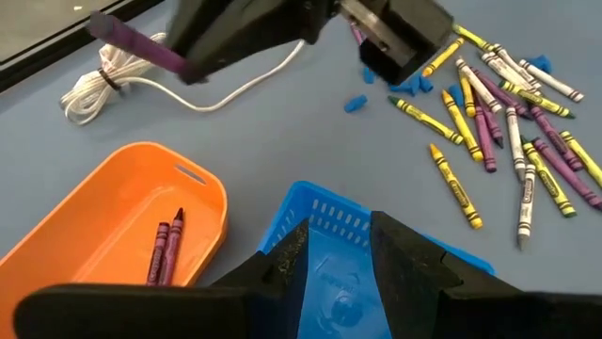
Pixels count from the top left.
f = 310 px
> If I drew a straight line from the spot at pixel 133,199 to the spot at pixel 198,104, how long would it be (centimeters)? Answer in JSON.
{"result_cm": 12.3}
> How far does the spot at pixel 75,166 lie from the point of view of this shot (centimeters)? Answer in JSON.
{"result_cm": 29.1}
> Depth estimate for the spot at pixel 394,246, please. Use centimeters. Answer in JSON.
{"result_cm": 8.1}
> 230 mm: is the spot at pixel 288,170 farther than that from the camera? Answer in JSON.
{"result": true}
